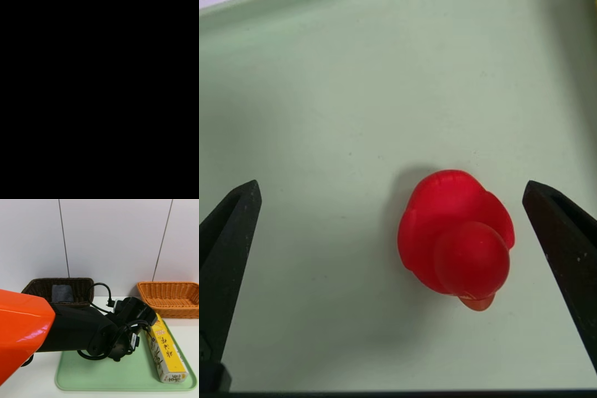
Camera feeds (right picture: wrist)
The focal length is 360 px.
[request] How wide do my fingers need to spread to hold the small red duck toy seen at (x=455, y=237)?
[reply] ~1.7 inches
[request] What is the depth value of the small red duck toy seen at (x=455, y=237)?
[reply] ~4.9 inches
